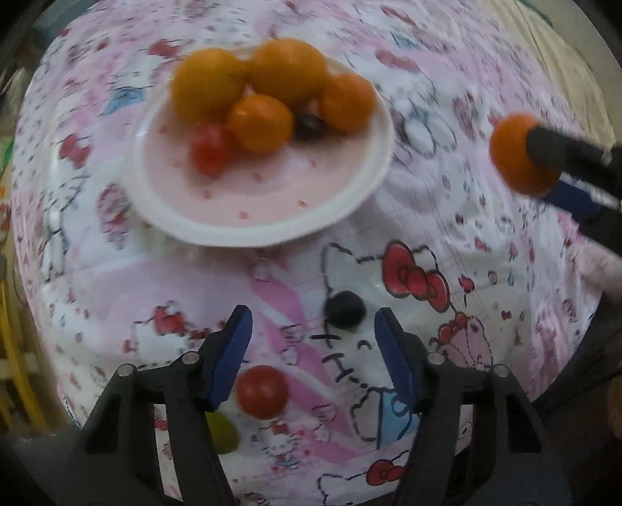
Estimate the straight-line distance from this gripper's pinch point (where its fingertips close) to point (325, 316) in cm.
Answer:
1.4

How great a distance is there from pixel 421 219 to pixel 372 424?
0.461ft

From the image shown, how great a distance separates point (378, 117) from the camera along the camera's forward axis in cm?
15.3

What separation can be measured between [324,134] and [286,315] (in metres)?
0.129

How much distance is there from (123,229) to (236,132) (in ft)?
0.341

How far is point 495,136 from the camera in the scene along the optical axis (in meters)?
0.080

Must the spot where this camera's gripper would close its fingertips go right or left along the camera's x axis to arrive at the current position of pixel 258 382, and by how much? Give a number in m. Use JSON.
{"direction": "left", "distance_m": 0.028}

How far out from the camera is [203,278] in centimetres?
13.6

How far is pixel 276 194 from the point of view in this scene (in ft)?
0.496

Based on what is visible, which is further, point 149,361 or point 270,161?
point 270,161

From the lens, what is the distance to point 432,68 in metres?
0.179

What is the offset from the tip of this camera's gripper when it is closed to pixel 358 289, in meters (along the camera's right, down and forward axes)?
(0.029, -0.011, 0.015)

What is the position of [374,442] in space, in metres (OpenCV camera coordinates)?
(0.039, 0.120, 0.109)

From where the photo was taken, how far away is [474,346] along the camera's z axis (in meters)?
0.128

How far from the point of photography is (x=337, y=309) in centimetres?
14.2

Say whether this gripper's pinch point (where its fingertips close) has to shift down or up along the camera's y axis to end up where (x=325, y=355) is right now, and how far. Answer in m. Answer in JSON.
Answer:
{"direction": "down", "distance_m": 0.029}

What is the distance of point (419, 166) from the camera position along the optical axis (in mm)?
161

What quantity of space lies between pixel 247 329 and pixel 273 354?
3.8 centimetres

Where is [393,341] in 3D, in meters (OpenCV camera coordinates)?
(0.033, 0.037, 0.087)

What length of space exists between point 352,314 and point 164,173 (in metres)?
0.159

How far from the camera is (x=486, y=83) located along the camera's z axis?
18.8 cm

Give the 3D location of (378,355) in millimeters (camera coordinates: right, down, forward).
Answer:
(40, 64, 133)

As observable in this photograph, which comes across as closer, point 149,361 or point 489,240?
point 149,361

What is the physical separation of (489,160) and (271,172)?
8.26 inches

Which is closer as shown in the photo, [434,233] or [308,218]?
[308,218]
